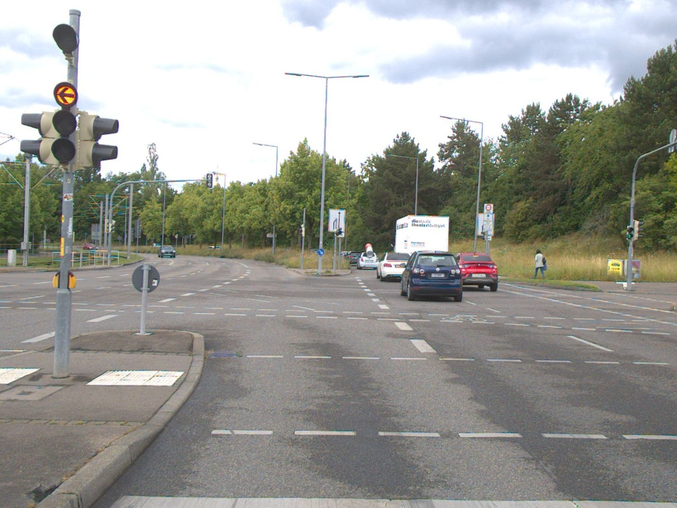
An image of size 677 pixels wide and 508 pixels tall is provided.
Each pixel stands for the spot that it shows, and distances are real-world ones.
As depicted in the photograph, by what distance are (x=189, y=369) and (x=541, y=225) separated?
206ft

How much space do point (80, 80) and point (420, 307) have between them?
12997 millimetres

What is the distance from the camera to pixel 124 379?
812 cm

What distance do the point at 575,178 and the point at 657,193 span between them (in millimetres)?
18603

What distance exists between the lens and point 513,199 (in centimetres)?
7707

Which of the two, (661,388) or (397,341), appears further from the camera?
(397,341)

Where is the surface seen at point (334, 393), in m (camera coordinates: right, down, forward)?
(-0.05, 1.42, 7.67)

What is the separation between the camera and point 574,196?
67.3 m

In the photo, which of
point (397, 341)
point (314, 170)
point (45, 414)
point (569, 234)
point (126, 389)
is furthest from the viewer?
point (569, 234)

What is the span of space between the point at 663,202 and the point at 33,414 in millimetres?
49177

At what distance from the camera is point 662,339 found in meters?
12.9

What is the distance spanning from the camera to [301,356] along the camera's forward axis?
10.2 meters

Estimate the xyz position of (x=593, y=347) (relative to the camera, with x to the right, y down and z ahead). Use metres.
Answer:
(4.14, 1.45, 11.59)

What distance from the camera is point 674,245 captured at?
47.9 metres

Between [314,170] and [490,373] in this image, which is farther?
[314,170]

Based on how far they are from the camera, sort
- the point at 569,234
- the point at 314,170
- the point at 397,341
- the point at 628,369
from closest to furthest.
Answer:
the point at 628,369 < the point at 397,341 < the point at 314,170 < the point at 569,234

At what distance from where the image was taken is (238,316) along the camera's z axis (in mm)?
15859

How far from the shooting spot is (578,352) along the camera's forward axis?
36.5 feet

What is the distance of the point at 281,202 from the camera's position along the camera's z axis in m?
61.6

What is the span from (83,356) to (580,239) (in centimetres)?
5965

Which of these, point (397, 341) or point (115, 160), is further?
point (397, 341)

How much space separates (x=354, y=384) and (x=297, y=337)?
4128mm

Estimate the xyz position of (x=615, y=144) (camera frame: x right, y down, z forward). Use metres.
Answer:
(21.12, -7.93, 54.26)
